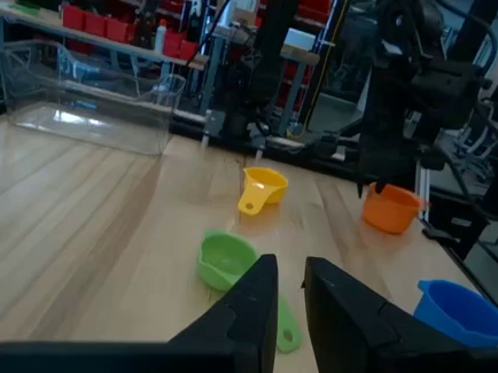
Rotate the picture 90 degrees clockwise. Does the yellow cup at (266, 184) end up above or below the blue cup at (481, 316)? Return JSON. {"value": "above"}
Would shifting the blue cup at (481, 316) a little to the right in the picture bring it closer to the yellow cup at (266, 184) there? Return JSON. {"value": "no"}
